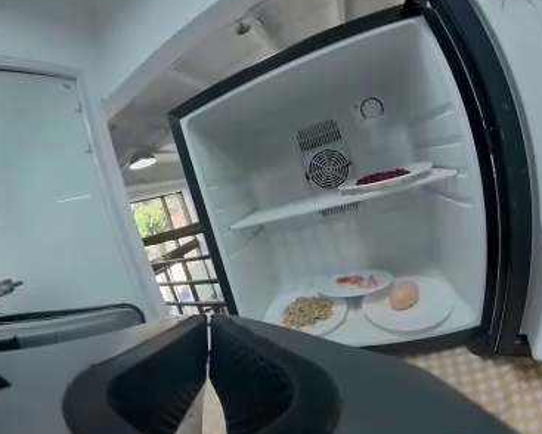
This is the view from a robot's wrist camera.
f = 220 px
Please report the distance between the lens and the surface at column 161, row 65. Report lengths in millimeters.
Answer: 1256 mm.
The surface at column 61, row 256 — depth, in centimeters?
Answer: 92.6 cm.
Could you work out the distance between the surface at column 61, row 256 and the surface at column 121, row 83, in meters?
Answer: 1.301 m.
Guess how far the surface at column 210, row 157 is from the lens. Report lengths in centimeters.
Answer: 36.9 cm.
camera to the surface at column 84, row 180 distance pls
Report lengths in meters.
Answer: 1.141 m.
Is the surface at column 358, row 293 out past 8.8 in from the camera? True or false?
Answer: True.
